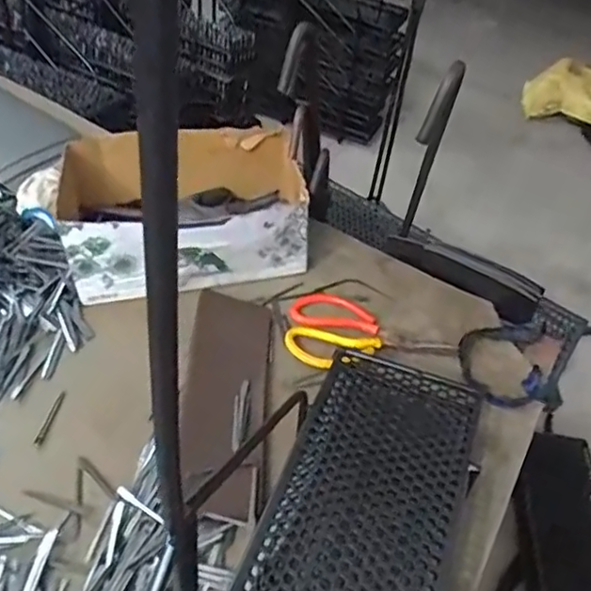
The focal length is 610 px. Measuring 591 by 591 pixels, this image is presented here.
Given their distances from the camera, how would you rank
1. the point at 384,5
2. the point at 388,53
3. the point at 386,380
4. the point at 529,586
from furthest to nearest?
the point at 384,5 → the point at 388,53 → the point at 529,586 → the point at 386,380

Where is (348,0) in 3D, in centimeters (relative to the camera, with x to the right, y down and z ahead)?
(18.9, -104.8, 218.2)

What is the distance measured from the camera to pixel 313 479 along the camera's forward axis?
19.82 inches

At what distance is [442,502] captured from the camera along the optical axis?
0.499 m

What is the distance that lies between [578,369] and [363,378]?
3.089 feet

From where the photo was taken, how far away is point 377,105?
2195 mm

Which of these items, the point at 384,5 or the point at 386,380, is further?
the point at 384,5

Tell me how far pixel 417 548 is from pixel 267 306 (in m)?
0.353

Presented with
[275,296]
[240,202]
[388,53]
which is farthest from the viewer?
[388,53]

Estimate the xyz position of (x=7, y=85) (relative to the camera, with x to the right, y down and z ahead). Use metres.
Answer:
(-0.496, -0.363, 1.060)

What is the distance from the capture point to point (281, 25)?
7.978ft

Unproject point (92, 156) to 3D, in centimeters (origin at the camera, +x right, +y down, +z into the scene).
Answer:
(-26.0, -17.8, 78.9)

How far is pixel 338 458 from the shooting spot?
51.8 cm

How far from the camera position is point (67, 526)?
52.4 centimetres

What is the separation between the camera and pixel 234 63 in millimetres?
1458

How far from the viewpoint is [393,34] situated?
2.245 metres

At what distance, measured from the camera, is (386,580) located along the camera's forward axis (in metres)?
0.440

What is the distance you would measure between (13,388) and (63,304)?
124 millimetres

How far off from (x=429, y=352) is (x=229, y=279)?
0.822 feet

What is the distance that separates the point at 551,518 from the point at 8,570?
883mm

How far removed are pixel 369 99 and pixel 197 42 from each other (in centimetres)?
91.5

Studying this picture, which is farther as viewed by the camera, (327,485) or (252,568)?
(327,485)

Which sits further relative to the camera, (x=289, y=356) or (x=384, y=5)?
(x=384, y=5)
